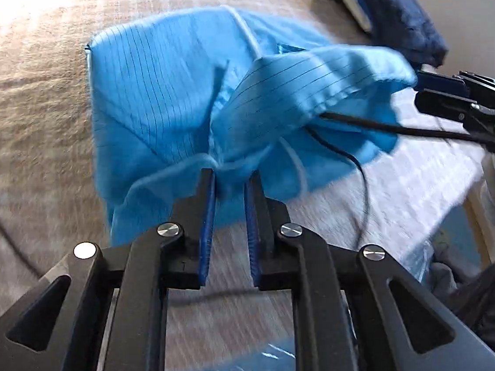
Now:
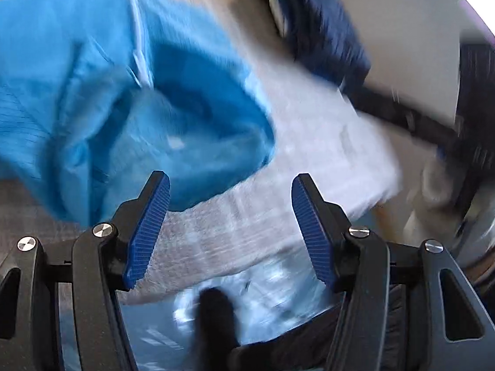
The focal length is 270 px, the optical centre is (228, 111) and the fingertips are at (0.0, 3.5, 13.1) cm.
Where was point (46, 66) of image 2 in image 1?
[183, 102]
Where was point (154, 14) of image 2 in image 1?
[265, 33]
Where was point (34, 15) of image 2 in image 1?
[150, 50]
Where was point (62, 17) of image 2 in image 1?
[181, 48]
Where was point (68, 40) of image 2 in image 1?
[207, 67]
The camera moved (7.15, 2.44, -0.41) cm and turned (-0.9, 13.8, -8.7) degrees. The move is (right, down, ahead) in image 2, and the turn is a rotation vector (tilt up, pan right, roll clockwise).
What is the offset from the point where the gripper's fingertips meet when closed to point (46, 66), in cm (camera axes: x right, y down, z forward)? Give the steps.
Match in image 1: (183, 102)
Lens distortion: too large to triangulate
Depth by eye ~ 18.4 cm
Right of the camera ~ -15.0 cm
Down from the camera ~ -3.7 cm
Offset = (right, down, depth) - fingertips = (-15.0, -3.7, 18.4) - (0.0, 3.5, 13.1) = (-15.0, -7.2, 5.3) cm
Is that point where the fingertips would close? no
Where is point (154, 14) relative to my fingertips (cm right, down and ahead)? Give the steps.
Match in image 1: (265, 33)
Lens distortion: too large to triangulate
Depth by eye ~ 28.4 cm
Right of the camera ~ -8.4 cm
Down from the camera ~ -10.9 cm
Offset = (right, down, depth) - fingertips = (-8.4, -10.9, 28.4) - (0.0, 3.5, 13.1) = (-8.4, -14.4, 15.3) cm
Is that point where the fingertips would close? no
